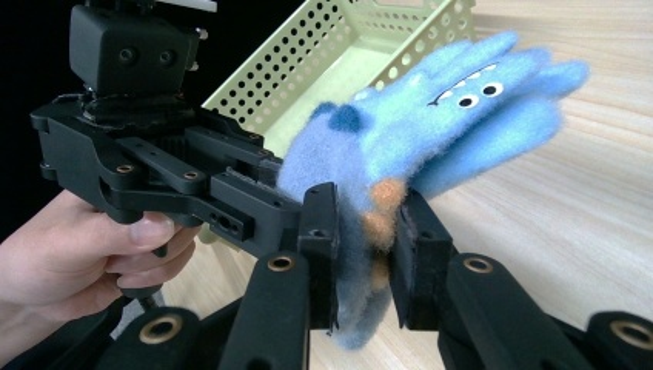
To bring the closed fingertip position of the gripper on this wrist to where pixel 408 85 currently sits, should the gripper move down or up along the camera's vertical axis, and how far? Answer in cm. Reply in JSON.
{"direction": "up", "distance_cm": 3.8}

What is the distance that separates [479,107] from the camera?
0.09 metres

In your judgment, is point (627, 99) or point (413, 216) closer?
point (413, 216)

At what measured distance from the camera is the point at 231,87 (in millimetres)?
396

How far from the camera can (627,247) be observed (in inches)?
7.15

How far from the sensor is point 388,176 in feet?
0.30

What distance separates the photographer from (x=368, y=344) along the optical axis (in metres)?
0.23

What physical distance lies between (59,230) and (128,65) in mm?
84

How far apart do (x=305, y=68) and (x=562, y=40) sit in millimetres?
275

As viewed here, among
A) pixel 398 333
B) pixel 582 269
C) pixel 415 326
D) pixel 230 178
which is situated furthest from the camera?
pixel 398 333

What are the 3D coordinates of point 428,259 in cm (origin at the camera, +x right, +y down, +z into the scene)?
(2.2, 1.6, 7.1)

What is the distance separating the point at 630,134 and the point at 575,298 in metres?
0.11

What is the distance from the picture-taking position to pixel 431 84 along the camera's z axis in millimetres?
100

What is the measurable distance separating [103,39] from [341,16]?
0.34 meters

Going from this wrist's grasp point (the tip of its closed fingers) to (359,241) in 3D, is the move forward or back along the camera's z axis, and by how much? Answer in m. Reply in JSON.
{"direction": "back", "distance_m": 0.021}

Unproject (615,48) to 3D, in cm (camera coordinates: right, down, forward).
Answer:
(21.7, -10.2, 24.9)

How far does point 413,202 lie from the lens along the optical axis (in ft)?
0.29

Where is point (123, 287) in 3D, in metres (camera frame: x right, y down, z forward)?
(-0.116, 0.059, 0.191)

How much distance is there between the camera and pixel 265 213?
4.54 inches

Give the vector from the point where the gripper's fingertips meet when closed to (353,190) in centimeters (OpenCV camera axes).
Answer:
(-0.1, -0.5, -1.6)

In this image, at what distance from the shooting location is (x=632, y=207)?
0.19 metres

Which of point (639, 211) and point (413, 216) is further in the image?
point (639, 211)

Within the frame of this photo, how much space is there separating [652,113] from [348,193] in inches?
9.31

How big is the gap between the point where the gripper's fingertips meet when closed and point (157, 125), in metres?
0.11

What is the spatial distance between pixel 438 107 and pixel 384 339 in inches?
7.14

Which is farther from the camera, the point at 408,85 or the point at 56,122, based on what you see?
the point at 56,122

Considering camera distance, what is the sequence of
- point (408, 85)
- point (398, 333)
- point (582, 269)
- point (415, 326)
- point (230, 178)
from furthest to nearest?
point (398, 333) → point (582, 269) → point (230, 178) → point (408, 85) → point (415, 326)
